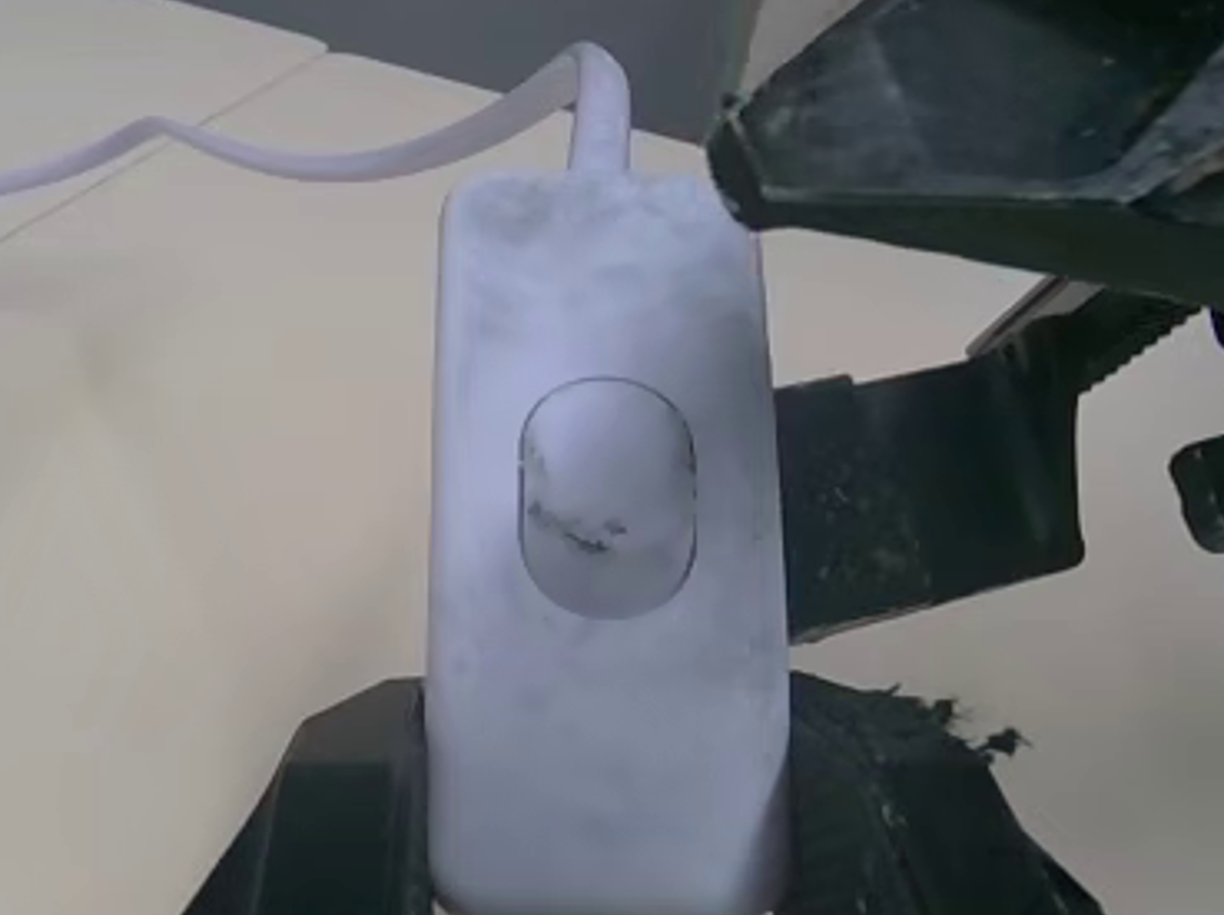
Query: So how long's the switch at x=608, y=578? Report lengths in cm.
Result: 1.7 centimeters.
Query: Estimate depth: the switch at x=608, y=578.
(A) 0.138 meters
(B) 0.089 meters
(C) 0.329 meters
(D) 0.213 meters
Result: (B)
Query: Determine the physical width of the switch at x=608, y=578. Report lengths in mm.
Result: 12 millimeters.
